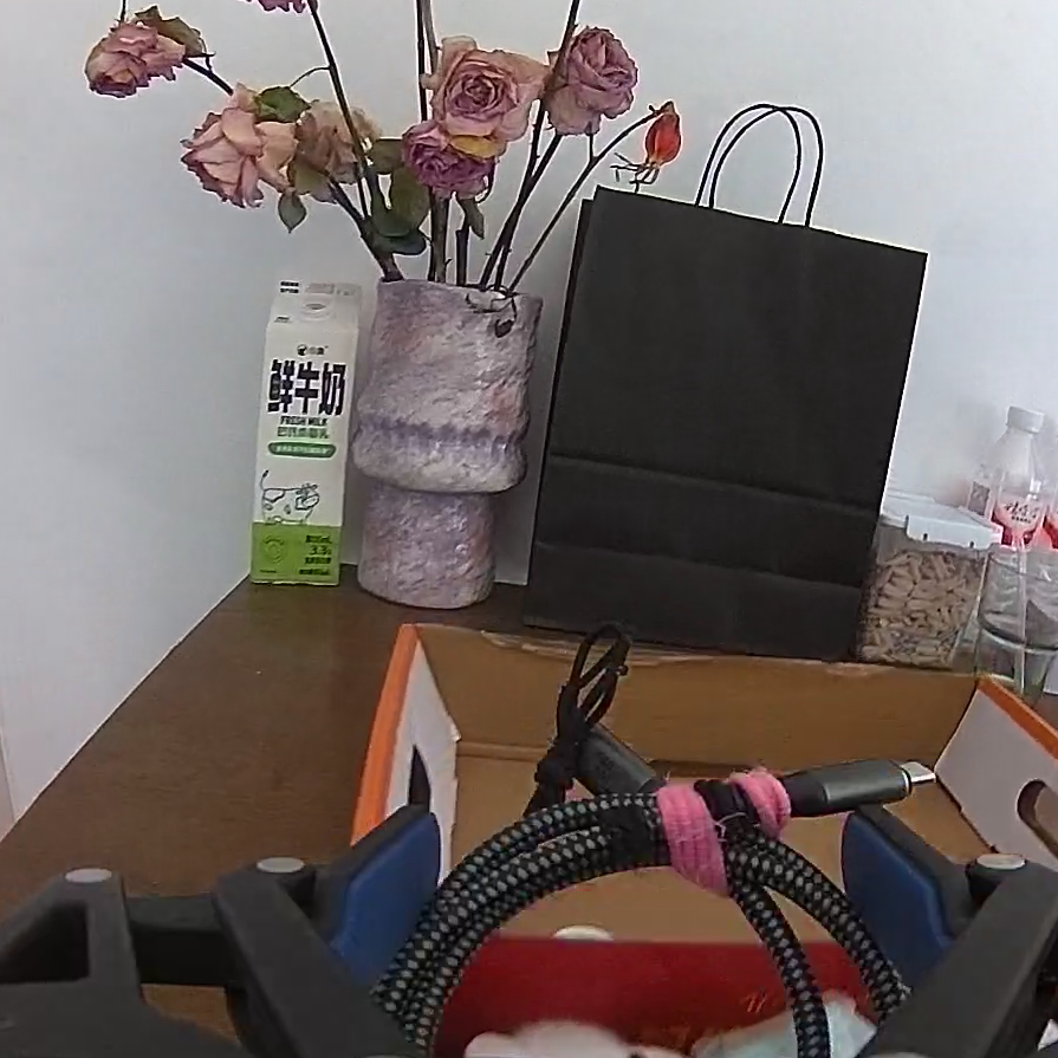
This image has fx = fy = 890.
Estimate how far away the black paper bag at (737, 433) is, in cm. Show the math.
True size ≈ 24.8 cm
Edges: (553, 403), (888, 458)
Size in the image = √((888 - 553)² + (458 - 403)²) = 339 px
Depth = focal length · true size / size in the image = 890 · 24.8 / 339 = 65.1 cm
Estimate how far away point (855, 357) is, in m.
0.613
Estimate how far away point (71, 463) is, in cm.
69.2
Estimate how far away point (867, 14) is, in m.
0.624
